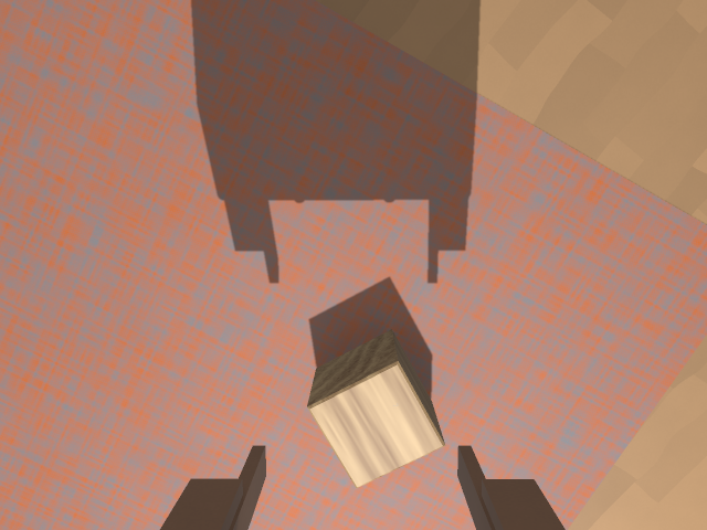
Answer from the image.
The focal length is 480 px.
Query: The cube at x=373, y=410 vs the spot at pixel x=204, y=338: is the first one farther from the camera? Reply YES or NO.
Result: NO.
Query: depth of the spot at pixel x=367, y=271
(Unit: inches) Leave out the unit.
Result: 8.9
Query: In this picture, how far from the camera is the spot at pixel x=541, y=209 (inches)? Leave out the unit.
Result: 8.7
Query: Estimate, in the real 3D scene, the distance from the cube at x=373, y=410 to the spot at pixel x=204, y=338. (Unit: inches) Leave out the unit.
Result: 3.6
